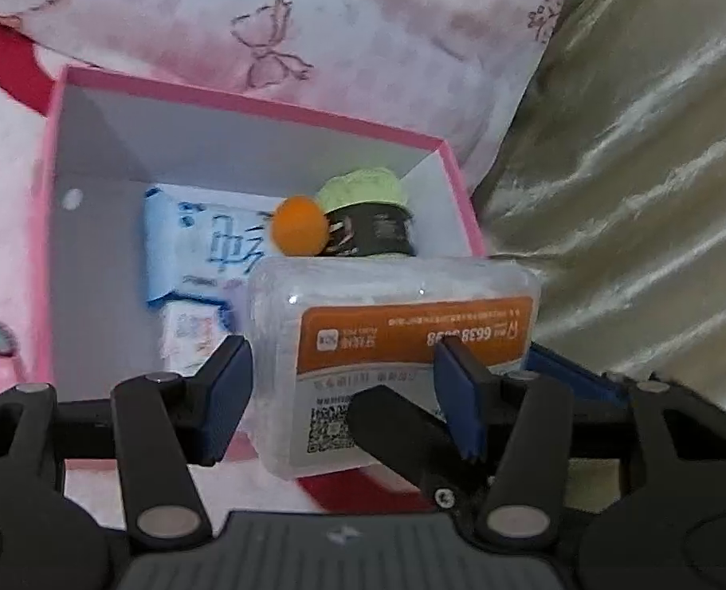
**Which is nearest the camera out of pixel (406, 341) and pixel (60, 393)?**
pixel (406, 341)

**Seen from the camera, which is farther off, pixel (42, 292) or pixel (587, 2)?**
pixel (587, 2)

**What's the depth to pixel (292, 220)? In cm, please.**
40.1

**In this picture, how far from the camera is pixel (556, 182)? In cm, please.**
81.1

